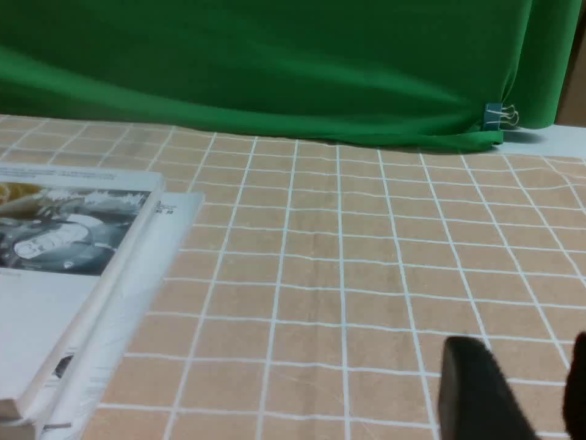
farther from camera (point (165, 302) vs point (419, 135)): Point (419, 135).
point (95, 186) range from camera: 44.6 centimeters.
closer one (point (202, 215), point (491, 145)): Point (202, 215).
